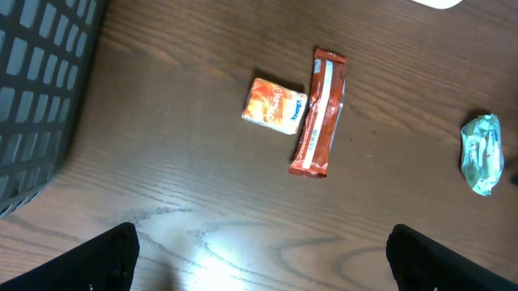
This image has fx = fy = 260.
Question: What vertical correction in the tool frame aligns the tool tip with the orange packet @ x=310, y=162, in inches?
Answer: 4.0 inches down

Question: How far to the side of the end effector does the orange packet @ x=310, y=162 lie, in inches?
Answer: 2.6 inches right

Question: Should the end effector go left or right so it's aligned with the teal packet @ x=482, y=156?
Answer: right

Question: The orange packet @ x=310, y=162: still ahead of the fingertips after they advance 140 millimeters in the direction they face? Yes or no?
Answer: yes

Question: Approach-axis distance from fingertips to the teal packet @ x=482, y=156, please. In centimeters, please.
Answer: approximately 26.8 centimeters

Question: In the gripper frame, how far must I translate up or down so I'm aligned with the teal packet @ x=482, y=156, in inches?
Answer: 4.3 inches down

